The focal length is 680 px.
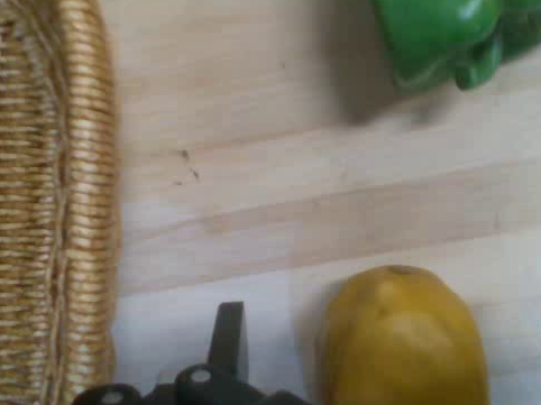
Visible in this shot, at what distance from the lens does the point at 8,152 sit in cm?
24.6

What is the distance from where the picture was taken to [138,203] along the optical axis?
0.253 m

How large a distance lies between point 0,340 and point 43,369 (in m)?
0.018

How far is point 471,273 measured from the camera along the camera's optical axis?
23.8 centimetres

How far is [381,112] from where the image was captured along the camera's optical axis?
24.3 centimetres

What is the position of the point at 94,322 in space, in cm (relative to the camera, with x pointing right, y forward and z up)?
(-5.2, 20.2, -3.6)

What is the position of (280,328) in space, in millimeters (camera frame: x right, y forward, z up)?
(3, 246, -46)

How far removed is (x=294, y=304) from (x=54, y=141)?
0.105 m

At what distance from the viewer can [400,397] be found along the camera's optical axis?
183mm

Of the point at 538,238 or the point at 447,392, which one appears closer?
the point at 447,392

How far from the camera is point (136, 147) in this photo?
0.254m

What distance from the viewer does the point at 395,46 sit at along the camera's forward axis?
189mm

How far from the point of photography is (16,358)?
0.795ft

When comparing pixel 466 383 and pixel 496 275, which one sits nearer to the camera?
pixel 466 383

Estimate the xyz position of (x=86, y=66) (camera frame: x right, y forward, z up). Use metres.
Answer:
(-0.052, 0.193, 0.038)

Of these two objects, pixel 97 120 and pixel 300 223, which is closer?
pixel 97 120

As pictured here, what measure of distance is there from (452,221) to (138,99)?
123 mm

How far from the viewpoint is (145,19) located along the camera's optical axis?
255 millimetres

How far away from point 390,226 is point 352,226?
0.013 metres

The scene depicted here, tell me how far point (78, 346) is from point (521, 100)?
16.8cm

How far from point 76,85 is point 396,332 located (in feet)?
0.371
